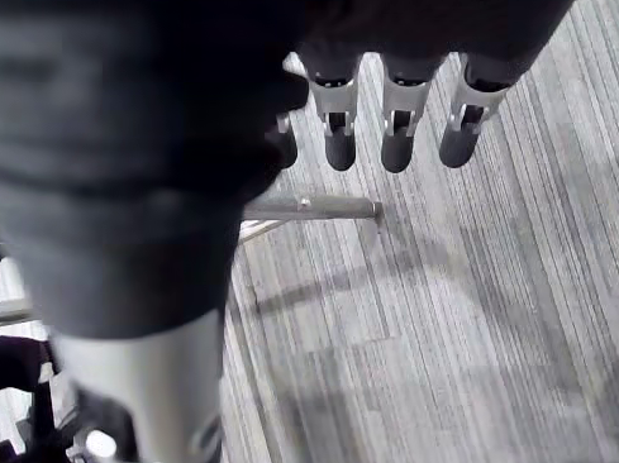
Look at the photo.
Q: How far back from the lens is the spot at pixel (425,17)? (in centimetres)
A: Approximately 6.8 cm
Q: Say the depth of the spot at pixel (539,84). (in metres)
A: Approximately 0.493 m
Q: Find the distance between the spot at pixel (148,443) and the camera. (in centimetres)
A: Approximately 7.9 cm
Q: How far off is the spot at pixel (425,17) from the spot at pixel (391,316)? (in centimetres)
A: Approximately 61.0 cm
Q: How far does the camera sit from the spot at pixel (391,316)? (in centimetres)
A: Approximately 63.7 cm
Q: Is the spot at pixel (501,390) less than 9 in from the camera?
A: No
